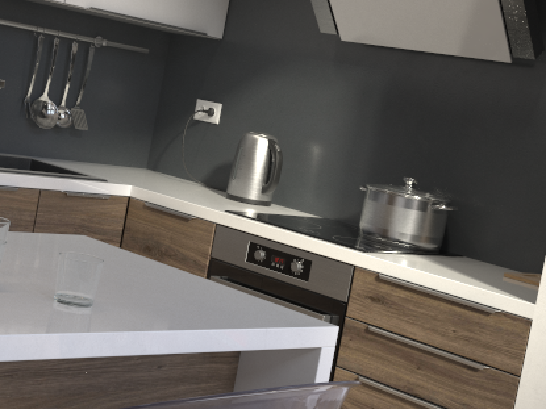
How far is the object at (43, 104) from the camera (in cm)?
462.5
